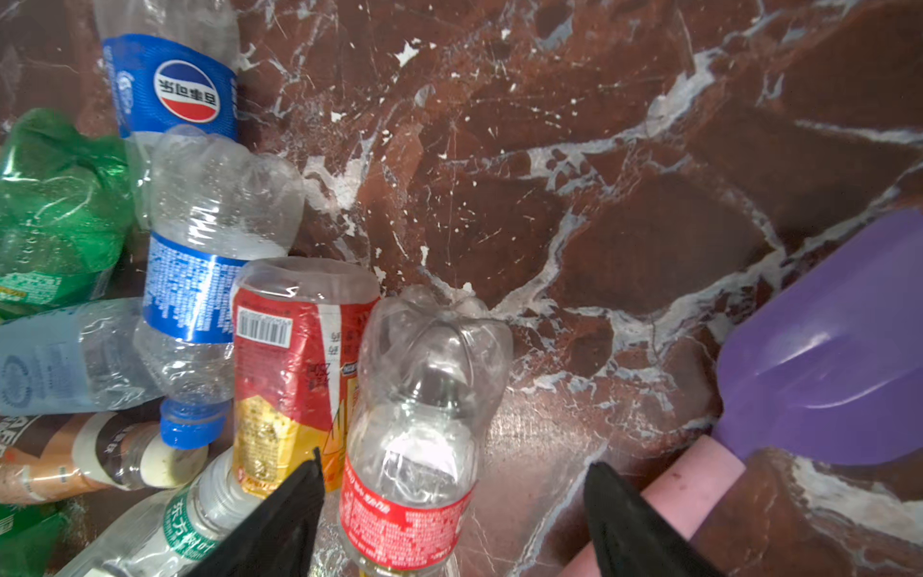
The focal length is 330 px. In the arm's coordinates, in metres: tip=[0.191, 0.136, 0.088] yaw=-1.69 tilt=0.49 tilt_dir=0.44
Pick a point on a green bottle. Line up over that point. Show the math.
Green bottle: at (65, 193)
Spot straight below the gripper: (468, 428)
Gap right in the picture ≈ -0.209 m
Gap up in the picture ≈ 0.095 m
Picture right, in the arm's axes = (cos(yaw), sin(yaw)) = (cos(-1.69), sin(-1.69)) = (-0.119, -0.993)
Picture up, in the arm's axes = (-sin(yaw), cos(yaw)) = (0.993, -0.119)
Move = gap right × picture right + gap up × picture up = -0.209 × (-0.119, -0.993) + 0.095 × (0.993, -0.119) = (0.119, 0.196) m
Goal = tip + move = (0.191, 0.136) + (0.119, 0.196) = (0.310, 0.332) m
Length of the move = √(0.119² + 0.196²) = 0.229 m
Lined up to begin with (within 0.02 m)? 0.229 ≥ 0.02, so no
